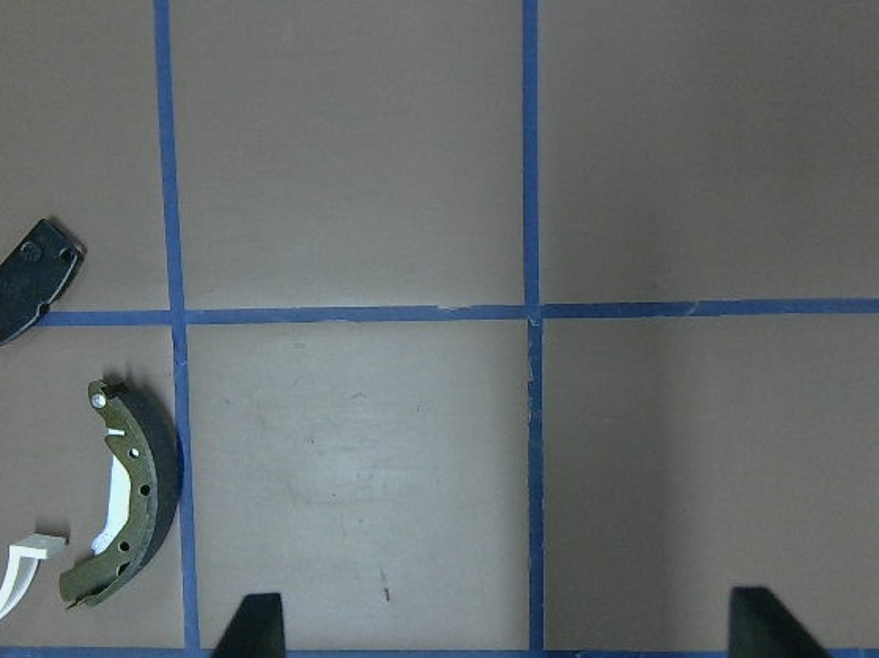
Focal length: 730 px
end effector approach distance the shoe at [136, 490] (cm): 31.2
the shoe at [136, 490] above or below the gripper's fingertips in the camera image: above
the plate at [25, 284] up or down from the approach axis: up
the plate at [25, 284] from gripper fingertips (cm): 44.5
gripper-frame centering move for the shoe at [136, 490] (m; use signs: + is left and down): 0.218, 0.076
